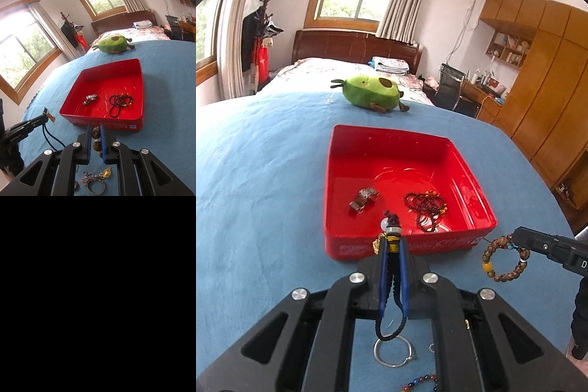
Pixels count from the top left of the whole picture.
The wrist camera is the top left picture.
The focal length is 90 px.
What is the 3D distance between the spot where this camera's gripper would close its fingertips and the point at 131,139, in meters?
0.130

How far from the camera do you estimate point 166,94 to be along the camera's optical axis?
228 millimetres

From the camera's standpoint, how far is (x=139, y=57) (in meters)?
0.391

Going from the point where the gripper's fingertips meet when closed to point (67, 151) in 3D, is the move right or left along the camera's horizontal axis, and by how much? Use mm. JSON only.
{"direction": "left", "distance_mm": 23}

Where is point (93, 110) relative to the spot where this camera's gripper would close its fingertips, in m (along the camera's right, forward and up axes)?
(-0.015, 0.192, 0.001)

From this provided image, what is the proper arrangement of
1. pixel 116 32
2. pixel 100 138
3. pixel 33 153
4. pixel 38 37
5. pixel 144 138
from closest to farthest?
pixel 100 138 < pixel 144 138 < pixel 33 153 < pixel 38 37 < pixel 116 32

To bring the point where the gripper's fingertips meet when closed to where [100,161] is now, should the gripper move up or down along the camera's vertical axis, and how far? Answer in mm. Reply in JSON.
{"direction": "down", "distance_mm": 120}

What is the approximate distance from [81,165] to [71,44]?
2.307m

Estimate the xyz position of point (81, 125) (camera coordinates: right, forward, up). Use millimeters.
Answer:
(-53, 289, -88)

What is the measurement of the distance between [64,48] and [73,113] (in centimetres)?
194.3

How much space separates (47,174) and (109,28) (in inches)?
113.60

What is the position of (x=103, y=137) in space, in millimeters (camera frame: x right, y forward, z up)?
(6, 91, -41)

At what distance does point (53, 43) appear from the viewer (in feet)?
5.597

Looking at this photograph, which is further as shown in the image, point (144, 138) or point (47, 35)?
point (47, 35)

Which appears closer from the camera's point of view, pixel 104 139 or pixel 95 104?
pixel 104 139

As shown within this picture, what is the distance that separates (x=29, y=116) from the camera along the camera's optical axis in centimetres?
53.8

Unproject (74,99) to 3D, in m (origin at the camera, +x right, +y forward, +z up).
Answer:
(-0.092, 0.351, -0.005)

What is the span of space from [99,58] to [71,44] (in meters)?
1.893

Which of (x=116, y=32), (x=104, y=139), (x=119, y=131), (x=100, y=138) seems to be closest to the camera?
(x=104, y=139)

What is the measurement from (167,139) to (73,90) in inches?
13.74

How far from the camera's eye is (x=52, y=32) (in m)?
1.418

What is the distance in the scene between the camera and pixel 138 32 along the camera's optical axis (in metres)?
1.497

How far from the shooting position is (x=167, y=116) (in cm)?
18.9

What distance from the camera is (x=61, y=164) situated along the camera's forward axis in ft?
0.163

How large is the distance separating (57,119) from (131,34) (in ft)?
6.794

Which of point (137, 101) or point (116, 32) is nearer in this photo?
point (137, 101)

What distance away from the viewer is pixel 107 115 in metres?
0.280
